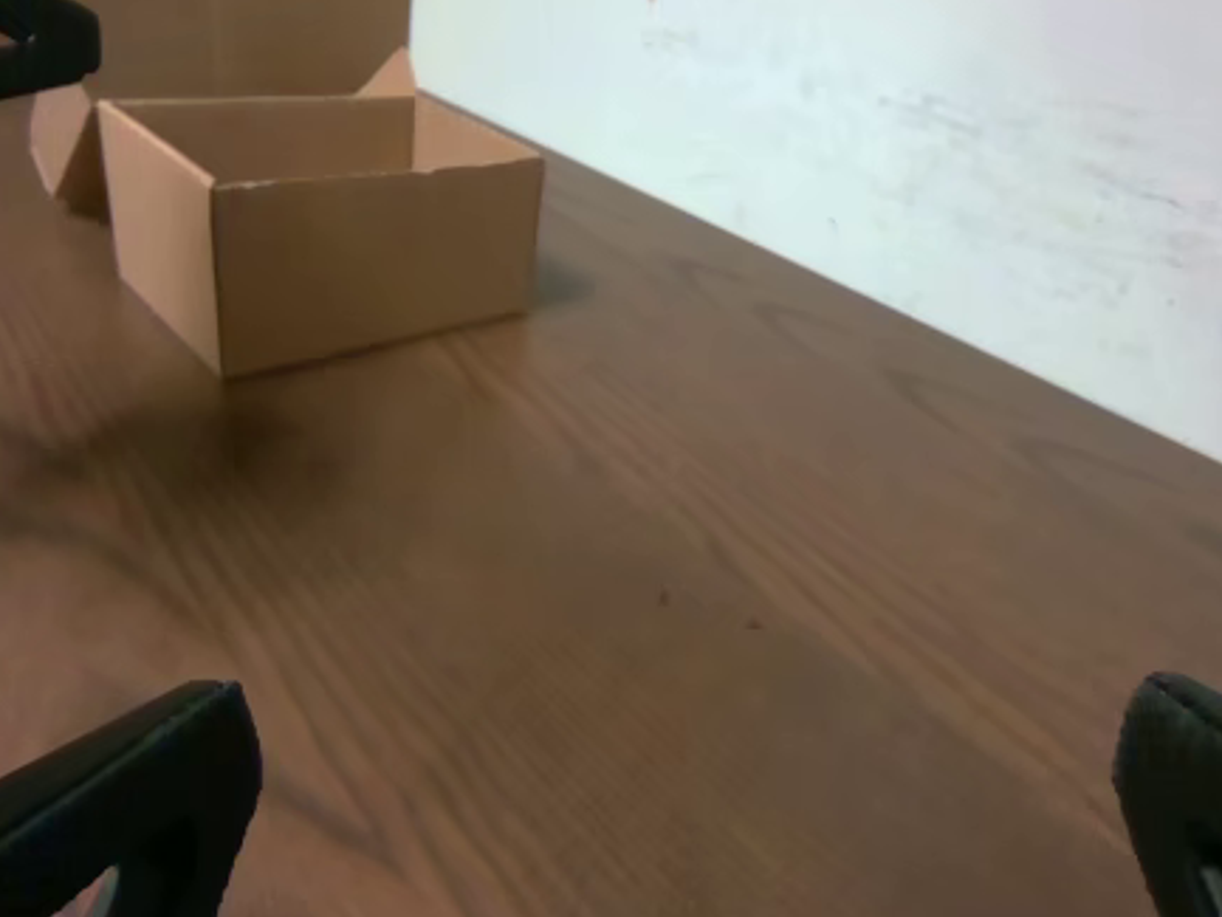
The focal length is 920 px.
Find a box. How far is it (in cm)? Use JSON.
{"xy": [325, 215], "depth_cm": 44.0}
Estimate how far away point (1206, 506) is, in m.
0.523
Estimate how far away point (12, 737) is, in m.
0.267
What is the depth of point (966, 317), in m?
0.662
